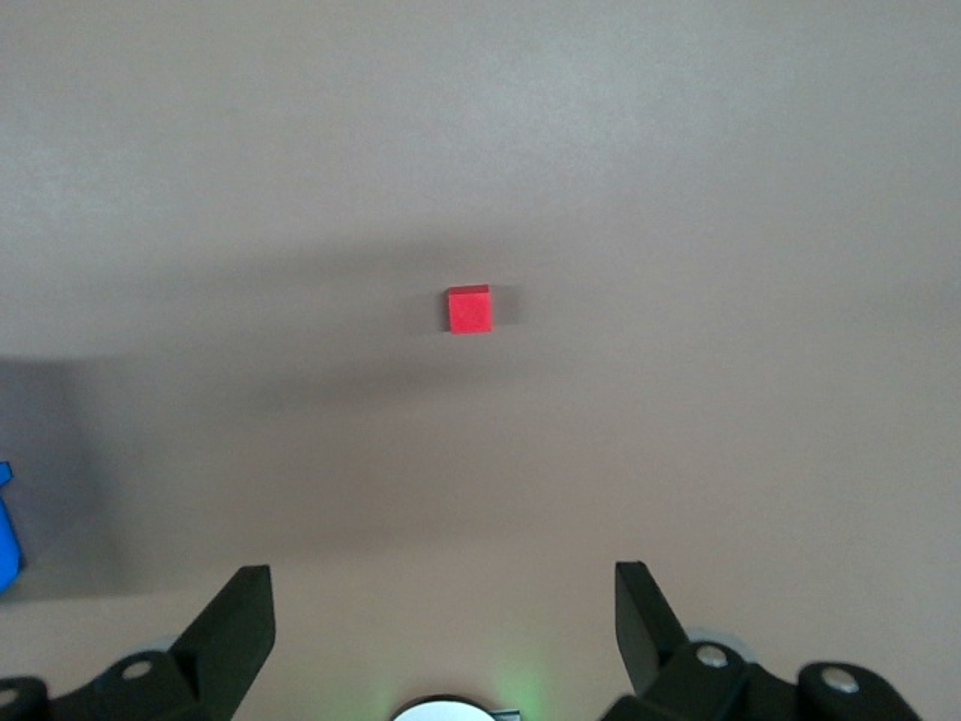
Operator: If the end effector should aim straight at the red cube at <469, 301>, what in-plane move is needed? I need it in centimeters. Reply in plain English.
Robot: Move 0.2 centimetres right and 7.3 centimetres up to align with the red cube at <469, 301>.
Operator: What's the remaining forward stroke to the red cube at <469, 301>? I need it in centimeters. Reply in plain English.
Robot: The red cube at <469, 301> is 34.0 centimetres ahead.
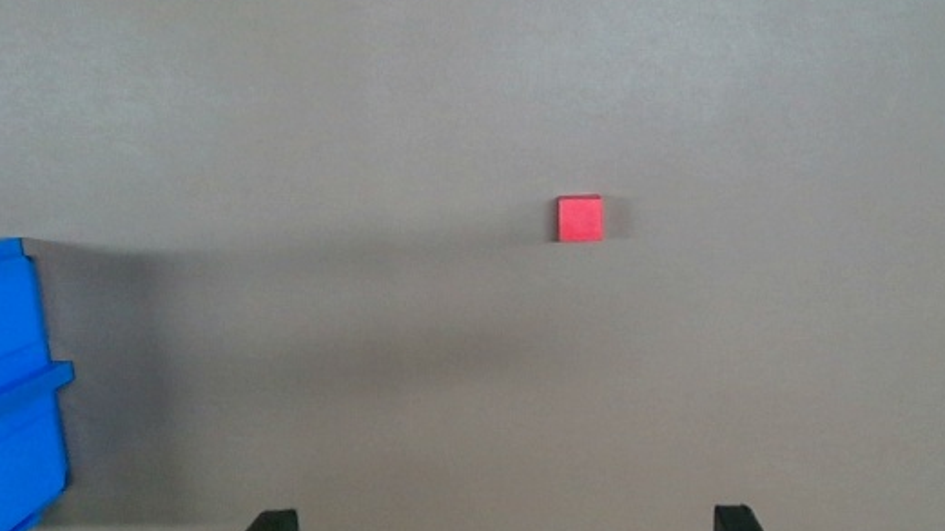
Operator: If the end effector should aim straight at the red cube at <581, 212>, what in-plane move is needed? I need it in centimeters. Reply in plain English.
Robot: Move 3.6 centimetres right and 5.5 centimetres up to align with the red cube at <581, 212>.
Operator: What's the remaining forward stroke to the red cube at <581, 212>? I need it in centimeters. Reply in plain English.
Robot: The red cube at <581, 212> is 42.0 centimetres ahead.
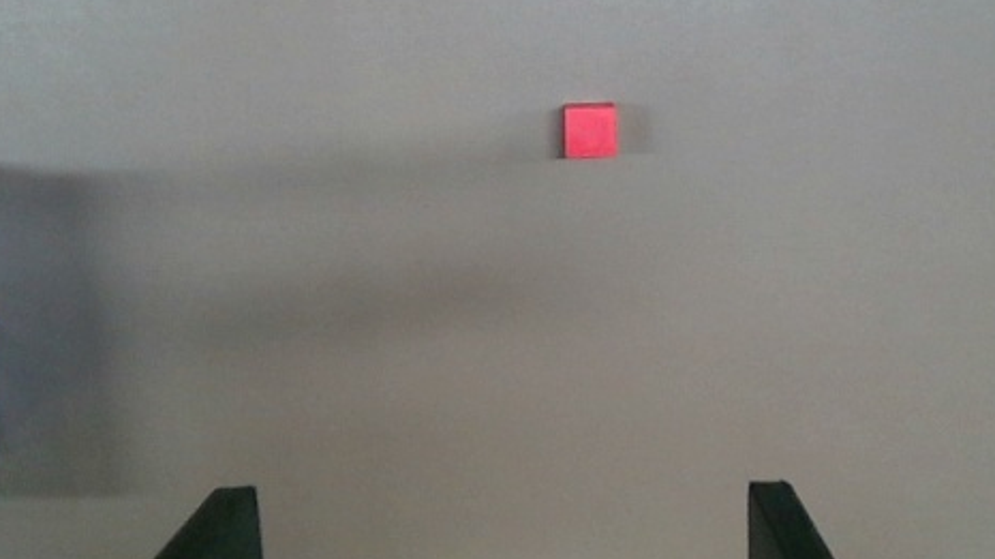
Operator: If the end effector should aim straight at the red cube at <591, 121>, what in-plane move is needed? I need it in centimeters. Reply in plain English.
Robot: Move 3.6 centimetres right and 6.5 centimetres up to align with the red cube at <591, 121>.
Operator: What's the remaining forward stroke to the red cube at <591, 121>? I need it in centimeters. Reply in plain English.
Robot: The red cube at <591, 121> is 41.8 centimetres ahead.
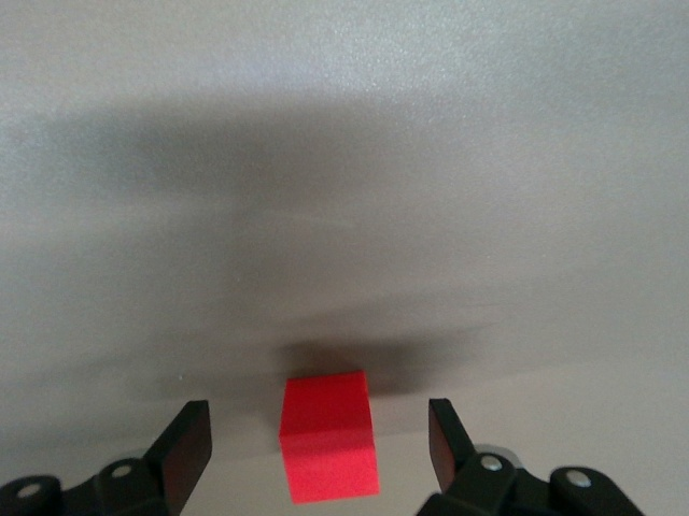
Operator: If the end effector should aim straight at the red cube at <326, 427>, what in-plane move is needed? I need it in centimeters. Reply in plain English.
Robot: Move 0.3 centimetres right and 0.2 centimetres down to align with the red cube at <326, 427>.
